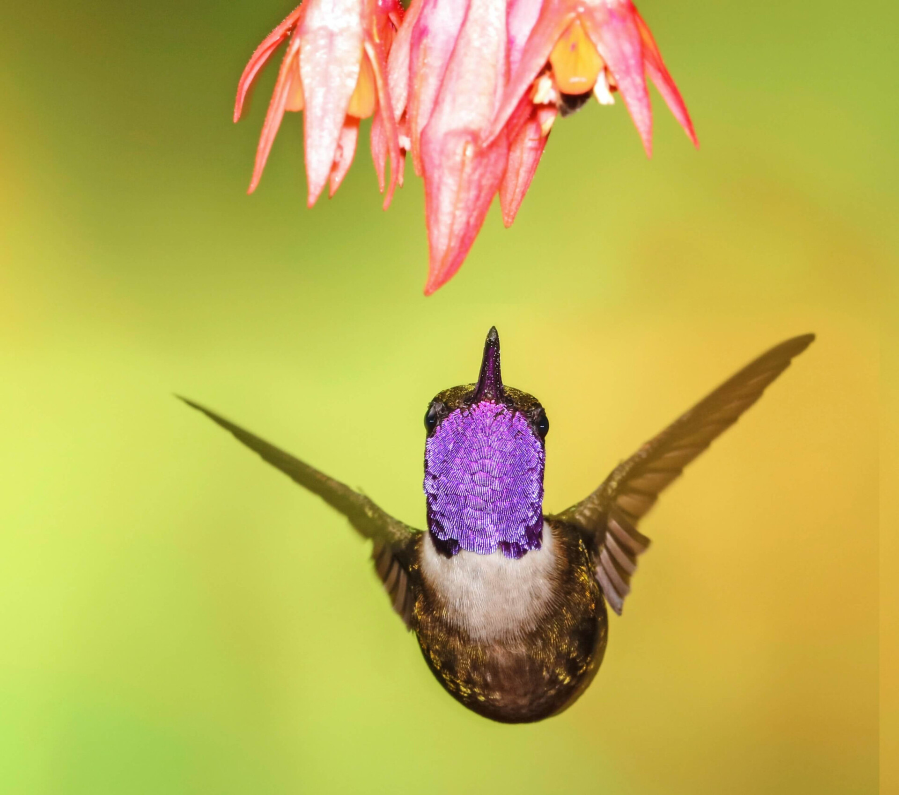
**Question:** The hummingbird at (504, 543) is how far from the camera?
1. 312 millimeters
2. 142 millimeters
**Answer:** 2.

